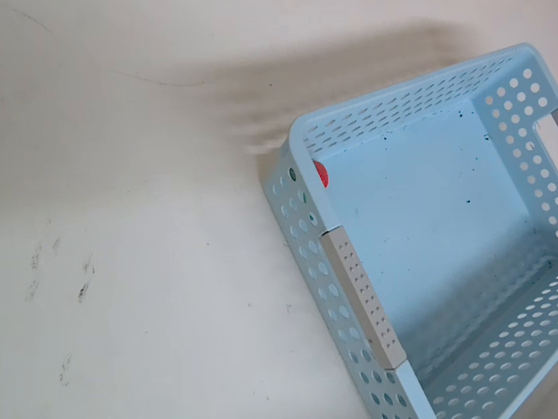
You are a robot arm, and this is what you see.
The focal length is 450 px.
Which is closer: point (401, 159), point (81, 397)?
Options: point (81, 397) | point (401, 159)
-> point (81, 397)
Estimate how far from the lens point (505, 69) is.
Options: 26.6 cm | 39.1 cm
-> 39.1 cm
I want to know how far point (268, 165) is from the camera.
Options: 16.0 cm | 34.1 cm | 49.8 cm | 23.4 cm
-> 34.1 cm
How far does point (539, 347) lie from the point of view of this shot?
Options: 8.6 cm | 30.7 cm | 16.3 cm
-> 30.7 cm
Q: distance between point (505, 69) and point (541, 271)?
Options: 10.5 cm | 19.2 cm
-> 19.2 cm
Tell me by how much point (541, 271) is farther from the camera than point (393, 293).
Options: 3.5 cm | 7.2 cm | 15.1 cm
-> 7.2 cm
